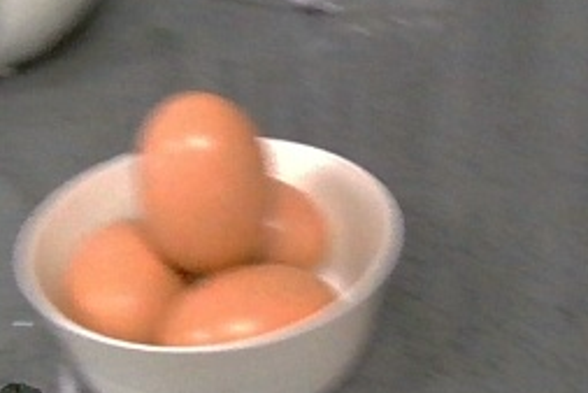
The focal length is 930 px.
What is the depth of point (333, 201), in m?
0.33
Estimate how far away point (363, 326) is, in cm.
29.5
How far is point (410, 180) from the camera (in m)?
0.42
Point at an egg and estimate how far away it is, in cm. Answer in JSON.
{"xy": [235, 305], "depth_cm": 27.5}
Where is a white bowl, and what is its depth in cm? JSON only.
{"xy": [235, 387], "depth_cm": 26.9}
